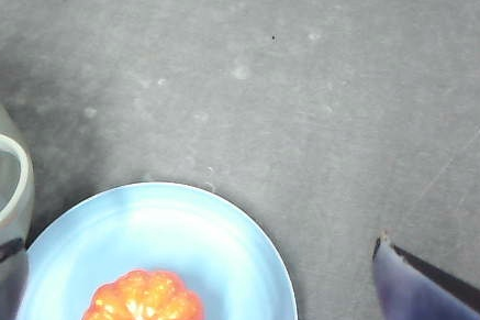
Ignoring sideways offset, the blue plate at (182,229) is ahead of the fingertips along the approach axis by 8.7 inches.
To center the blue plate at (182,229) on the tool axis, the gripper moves 0.6 inches left and 4.7 inches down.
